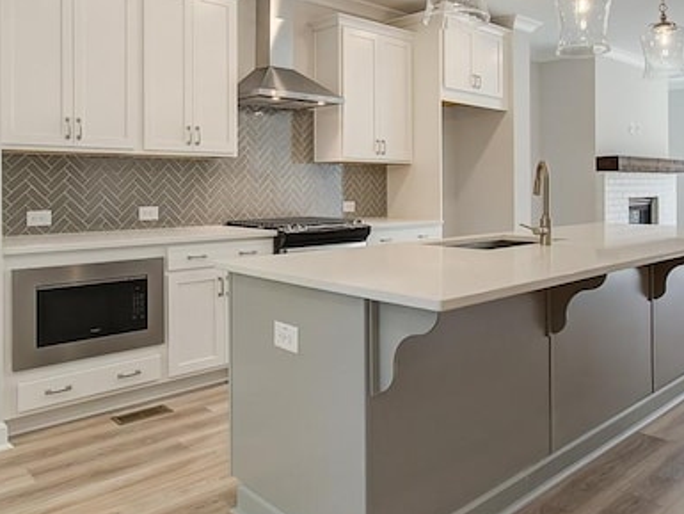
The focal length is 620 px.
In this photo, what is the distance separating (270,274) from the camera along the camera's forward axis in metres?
1.99

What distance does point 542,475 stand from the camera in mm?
2540

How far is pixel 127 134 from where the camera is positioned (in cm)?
346

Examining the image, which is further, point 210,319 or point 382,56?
point 382,56

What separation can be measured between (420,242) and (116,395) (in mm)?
1829

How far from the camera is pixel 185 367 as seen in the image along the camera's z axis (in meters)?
3.57

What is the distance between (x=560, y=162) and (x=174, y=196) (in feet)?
15.6

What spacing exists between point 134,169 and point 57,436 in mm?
1620

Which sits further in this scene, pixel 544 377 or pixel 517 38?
pixel 517 38

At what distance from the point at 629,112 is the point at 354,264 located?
6458 mm

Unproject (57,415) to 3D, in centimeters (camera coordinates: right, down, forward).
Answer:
(-142, 78, 319)

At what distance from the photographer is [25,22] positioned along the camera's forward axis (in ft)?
9.85

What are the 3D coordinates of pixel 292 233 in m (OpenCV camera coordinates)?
(-0.30, -0.15, 3.79)

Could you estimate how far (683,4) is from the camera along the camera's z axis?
514 centimetres

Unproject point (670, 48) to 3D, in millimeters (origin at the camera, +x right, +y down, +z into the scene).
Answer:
(1811, -1149, 3360)

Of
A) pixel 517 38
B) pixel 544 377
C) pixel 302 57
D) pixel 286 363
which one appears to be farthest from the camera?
pixel 517 38

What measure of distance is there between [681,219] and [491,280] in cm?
901

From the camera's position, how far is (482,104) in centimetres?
536

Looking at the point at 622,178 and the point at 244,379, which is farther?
the point at 622,178

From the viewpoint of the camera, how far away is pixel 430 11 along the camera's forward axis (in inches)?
101

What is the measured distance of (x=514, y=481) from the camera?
94.4 inches

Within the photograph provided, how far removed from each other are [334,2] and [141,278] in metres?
2.82

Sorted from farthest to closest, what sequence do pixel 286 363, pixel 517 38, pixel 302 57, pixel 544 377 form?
pixel 517 38
pixel 302 57
pixel 544 377
pixel 286 363
